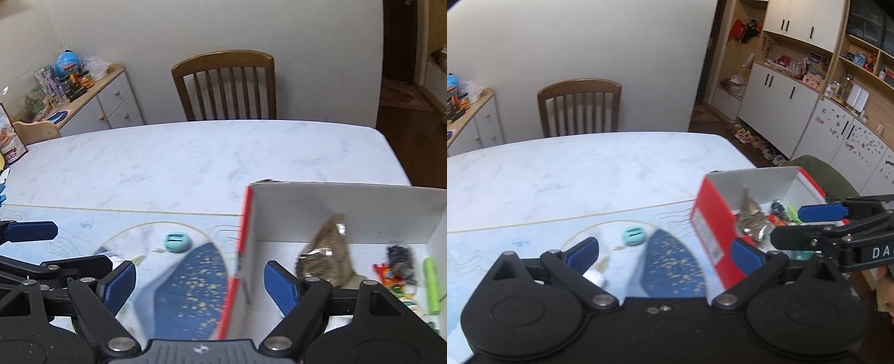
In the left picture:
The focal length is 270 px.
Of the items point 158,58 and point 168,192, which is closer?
point 168,192

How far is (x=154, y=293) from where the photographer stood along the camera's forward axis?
1.085 ft

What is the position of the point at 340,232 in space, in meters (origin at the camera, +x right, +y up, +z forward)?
(0.143, -0.059, 0.298)

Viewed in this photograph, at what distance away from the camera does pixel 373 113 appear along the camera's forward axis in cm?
120.0

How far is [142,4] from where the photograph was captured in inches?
39.16

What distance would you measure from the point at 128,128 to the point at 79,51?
876 millimetres

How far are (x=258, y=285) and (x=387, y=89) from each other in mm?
2754

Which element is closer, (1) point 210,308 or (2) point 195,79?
(1) point 210,308

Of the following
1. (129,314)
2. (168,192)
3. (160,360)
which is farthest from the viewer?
(168,192)

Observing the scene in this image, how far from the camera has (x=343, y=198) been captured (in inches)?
11.61

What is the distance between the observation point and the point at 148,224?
16.93 inches

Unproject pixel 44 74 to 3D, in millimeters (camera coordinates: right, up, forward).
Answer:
(-851, 544, 1005)

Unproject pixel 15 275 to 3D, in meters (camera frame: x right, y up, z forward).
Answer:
(-0.114, -0.050, 0.107)

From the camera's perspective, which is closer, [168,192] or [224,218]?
[224,218]

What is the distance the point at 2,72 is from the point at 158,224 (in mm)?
1081

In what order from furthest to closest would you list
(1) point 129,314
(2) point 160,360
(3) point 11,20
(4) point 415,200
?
1. (3) point 11,20
2. (1) point 129,314
3. (4) point 415,200
4. (2) point 160,360

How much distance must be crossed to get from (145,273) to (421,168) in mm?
1807

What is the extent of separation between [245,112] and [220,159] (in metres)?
0.737

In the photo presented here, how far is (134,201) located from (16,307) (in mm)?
433

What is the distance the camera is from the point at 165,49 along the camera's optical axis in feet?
3.771

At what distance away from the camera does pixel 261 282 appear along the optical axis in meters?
0.324

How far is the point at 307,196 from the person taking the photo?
0.303 metres

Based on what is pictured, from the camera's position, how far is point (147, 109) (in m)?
1.389
